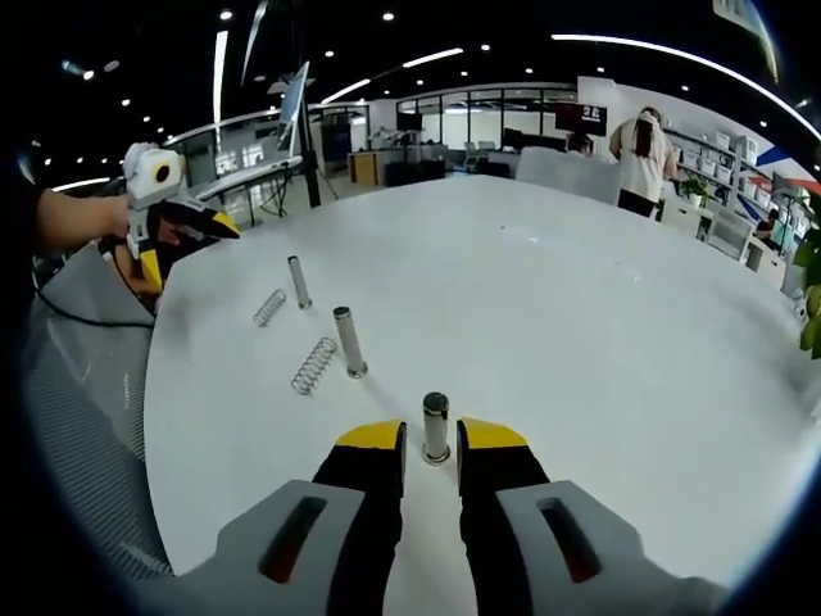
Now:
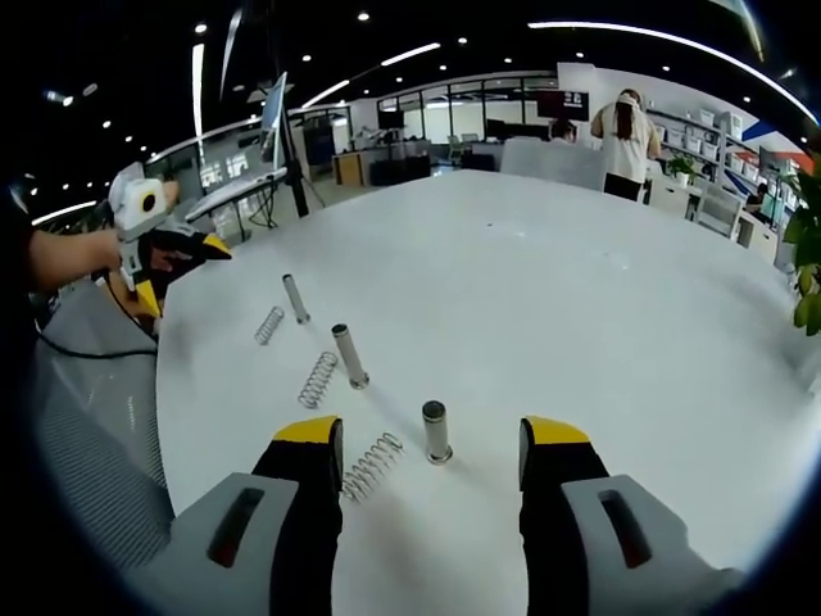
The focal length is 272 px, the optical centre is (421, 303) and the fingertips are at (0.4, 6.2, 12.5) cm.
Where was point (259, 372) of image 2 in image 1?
[257, 354]
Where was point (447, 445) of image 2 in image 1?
[445, 445]
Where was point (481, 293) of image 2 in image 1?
[490, 292]
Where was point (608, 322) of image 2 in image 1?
[617, 331]
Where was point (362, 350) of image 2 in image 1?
[363, 339]
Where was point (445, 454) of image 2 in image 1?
[443, 454]
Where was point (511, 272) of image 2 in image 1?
[521, 275]
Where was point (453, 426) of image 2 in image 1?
[452, 424]
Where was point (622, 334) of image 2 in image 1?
[630, 344]
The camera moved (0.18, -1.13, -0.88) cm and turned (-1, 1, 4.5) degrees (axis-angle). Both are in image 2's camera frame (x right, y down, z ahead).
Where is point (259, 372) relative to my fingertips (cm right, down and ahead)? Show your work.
Same point in image 1: (257, 354)
Lens distortion: too large to triangulate
Depth by eye: about 22.7 cm
Right of the camera: about -15.9 cm
Down from the camera: about 6.8 cm
Offset = (right, down, depth) - fingertips = (-15.9, 6.8, 22.7) - (0.4, 6.2, 12.5) = (-16.3, 0.6, 10.2) cm
Between the fingers? no
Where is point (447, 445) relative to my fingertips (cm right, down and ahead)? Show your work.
Same point in image 1: (445, 445)
Lens distortion: too large to triangulate
Depth by eye: about 14.7 cm
Right of the camera: about 1.5 cm
Down from the camera: about 8.6 cm
Offset = (right, down, depth) - fingertips = (1.5, 8.6, 14.7) - (0.4, 6.2, 12.5) = (1.1, 2.4, 2.2) cm
Between the fingers? no
